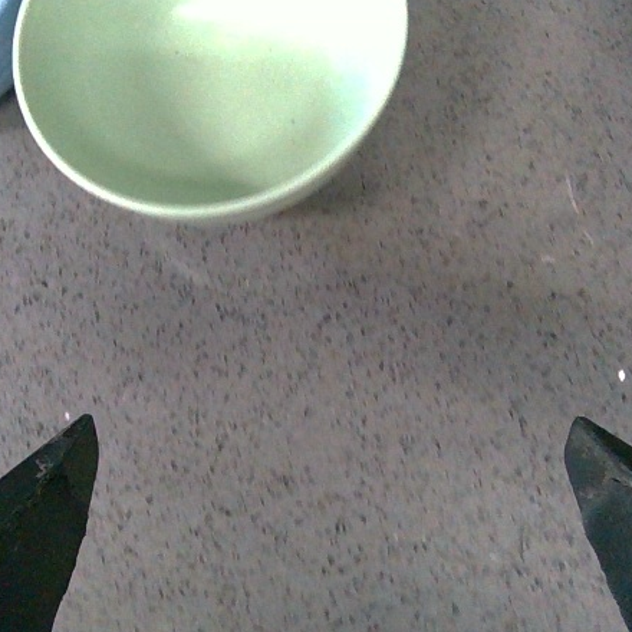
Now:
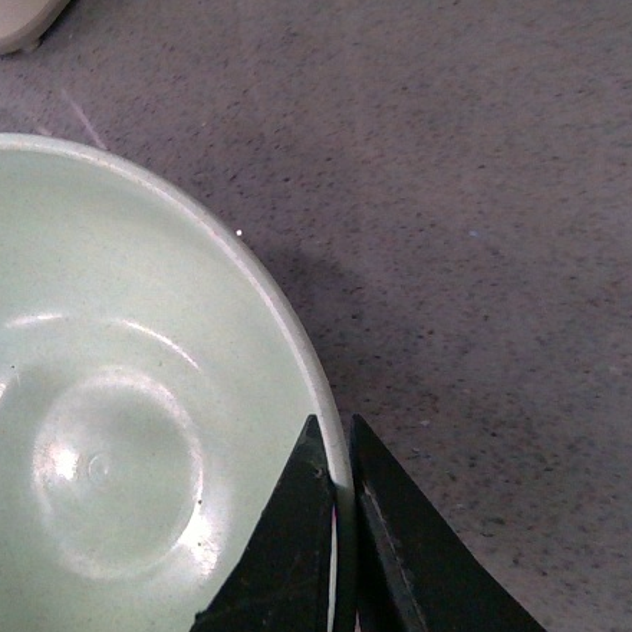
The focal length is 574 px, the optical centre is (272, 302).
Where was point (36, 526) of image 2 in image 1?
out of view
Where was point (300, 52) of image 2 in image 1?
out of view
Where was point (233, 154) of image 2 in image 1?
out of view
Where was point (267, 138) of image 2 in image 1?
out of view
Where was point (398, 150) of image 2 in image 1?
out of view
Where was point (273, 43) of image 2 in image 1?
out of view
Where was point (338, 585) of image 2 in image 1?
on the gripper
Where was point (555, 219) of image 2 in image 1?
out of view
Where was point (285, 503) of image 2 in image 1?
on the gripper
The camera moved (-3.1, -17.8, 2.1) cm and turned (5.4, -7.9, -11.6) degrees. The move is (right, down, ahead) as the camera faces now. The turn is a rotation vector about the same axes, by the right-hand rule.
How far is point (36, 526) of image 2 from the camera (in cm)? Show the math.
Match in image 1: out of view, so can't triangulate
Depth ≈ 14.8 cm
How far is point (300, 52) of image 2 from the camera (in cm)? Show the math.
Match in image 1: out of view, so can't triangulate
Depth ≈ 33.6 cm
